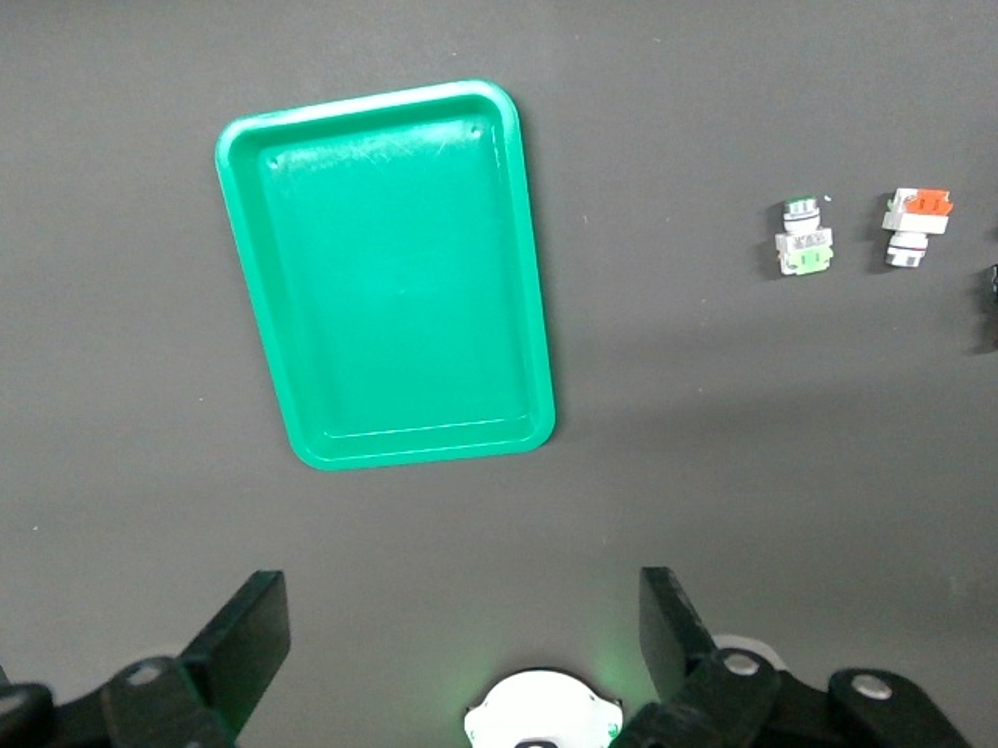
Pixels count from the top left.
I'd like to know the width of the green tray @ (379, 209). 26.0 centimeters
